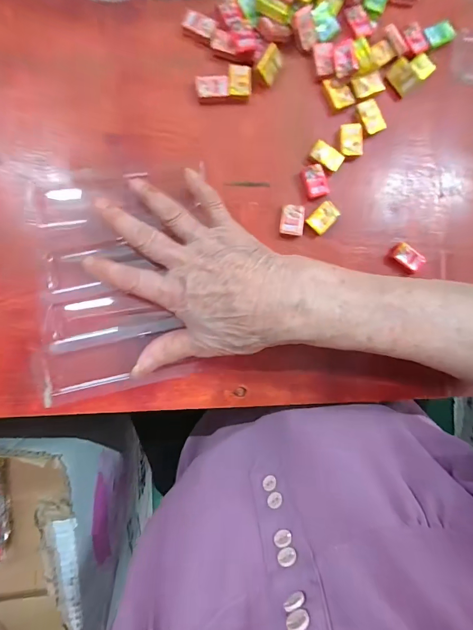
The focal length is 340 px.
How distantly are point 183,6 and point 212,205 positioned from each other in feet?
0.548

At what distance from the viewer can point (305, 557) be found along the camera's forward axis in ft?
0.708

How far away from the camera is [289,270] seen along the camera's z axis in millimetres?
216

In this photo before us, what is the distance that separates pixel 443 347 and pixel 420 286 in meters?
0.040

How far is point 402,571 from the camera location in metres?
0.175

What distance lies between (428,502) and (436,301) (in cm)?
12.1

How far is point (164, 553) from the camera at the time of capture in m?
0.260

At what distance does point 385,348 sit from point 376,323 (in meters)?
0.018

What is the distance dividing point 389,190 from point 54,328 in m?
0.301

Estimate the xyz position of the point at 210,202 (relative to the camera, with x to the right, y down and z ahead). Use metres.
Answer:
(-0.019, -0.082, 0.249)

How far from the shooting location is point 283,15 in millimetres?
272

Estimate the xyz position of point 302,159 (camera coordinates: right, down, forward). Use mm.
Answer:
(55, -128, 281)

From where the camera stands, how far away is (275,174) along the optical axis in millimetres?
280

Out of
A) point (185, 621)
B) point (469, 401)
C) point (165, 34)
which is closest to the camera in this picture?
point (185, 621)

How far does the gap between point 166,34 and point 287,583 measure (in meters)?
0.399

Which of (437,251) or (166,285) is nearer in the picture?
(166,285)

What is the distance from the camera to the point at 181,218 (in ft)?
0.813

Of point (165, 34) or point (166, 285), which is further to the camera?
point (165, 34)

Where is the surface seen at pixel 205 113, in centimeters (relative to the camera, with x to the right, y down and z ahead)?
(-2.5, -16.2, 27.4)

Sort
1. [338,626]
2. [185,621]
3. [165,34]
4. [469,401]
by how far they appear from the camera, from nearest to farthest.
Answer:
1. [338,626]
2. [185,621]
3. [165,34]
4. [469,401]

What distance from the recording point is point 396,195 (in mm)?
296

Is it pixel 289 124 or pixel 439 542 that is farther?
pixel 289 124

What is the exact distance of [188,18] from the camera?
0.270m
